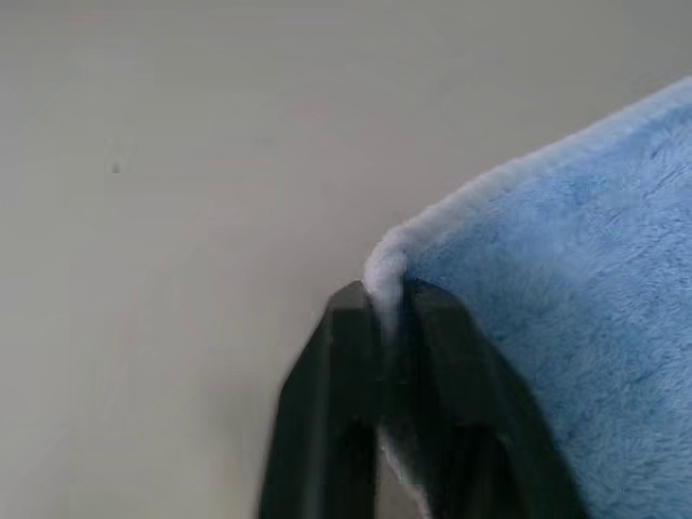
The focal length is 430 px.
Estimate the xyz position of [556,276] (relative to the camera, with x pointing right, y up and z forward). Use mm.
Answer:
(48, -3, 97)

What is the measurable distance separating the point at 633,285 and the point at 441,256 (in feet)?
0.144

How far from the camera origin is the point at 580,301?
95mm

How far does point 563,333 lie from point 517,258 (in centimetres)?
1.9

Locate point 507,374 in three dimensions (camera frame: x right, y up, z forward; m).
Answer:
(0.025, -0.018, 0.067)

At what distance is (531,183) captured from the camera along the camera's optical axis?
9.8cm

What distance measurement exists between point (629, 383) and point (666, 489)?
19 millimetres

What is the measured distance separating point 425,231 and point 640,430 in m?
0.058

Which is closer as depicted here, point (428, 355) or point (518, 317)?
point (428, 355)

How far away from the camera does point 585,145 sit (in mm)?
103

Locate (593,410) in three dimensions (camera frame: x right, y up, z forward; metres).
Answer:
(0.050, -0.031, 0.086)

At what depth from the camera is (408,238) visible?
91 millimetres

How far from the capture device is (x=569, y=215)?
0.099 meters

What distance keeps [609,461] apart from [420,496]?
3.8 cm

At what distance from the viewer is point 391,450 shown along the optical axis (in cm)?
8.2

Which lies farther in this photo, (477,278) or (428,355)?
(477,278)

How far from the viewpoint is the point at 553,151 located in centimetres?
10.2

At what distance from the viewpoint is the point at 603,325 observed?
93 millimetres

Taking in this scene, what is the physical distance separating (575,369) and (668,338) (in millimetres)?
21

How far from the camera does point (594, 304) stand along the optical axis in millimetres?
95
